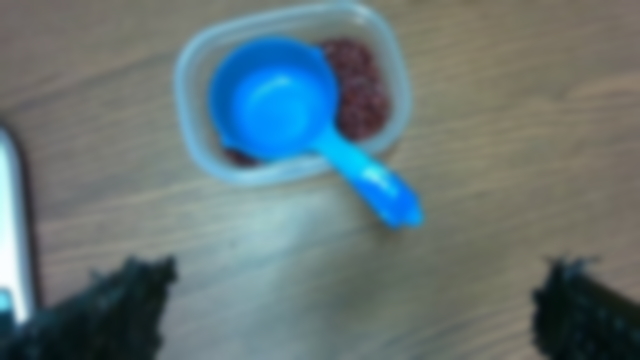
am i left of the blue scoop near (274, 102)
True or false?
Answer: false
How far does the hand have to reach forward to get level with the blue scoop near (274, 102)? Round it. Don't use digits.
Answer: nine inches
